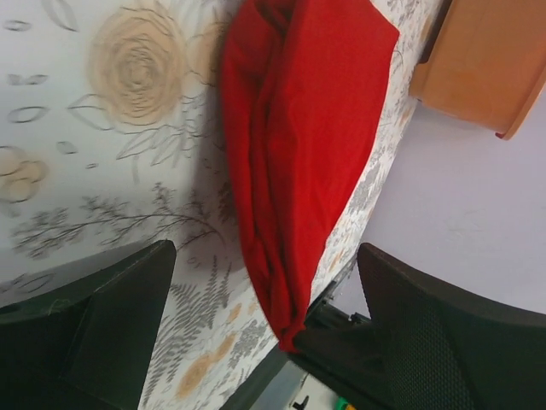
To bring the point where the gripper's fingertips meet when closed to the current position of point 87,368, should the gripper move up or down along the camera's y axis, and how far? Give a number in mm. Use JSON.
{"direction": "down", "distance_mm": 21}

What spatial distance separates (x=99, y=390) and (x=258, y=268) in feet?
0.30

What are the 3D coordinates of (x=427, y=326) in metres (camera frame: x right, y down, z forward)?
(0.041, 0.030, 0.083)

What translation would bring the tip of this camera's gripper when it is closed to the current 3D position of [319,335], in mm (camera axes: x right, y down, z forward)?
(31, 53, 38)

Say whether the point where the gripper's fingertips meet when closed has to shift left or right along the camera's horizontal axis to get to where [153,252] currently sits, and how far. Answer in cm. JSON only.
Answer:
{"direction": "left", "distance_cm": 4.2}

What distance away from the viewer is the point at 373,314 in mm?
126

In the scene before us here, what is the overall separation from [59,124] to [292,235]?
104 mm

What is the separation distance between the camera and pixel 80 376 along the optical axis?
0.08 m

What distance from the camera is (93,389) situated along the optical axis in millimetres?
83

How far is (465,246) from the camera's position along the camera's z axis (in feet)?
2.49

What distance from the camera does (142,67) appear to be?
0.370ft

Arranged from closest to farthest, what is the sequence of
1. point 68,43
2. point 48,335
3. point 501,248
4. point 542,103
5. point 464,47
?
point 48,335 → point 68,43 → point 464,47 → point 542,103 → point 501,248

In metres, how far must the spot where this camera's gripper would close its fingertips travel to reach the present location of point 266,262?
0.02

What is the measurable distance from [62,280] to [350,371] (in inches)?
5.37

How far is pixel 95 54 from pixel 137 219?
0.07m

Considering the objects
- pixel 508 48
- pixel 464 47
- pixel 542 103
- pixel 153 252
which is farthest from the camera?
pixel 542 103

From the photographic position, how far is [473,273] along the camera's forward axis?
0.77 m

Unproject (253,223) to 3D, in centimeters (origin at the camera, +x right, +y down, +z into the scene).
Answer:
(-0.6, 0.7, 16.4)

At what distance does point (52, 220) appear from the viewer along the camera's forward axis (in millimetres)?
108

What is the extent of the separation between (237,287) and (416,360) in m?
0.19

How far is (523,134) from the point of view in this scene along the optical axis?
2.164ft

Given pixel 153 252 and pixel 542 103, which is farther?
pixel 542 103

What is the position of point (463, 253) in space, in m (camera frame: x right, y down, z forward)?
(0.454, 0.104, 0.763)

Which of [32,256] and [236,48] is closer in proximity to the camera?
[32,256]

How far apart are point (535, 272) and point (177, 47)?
86.7cm

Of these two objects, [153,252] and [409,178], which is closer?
[153,252]

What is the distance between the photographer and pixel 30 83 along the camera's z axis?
86mm
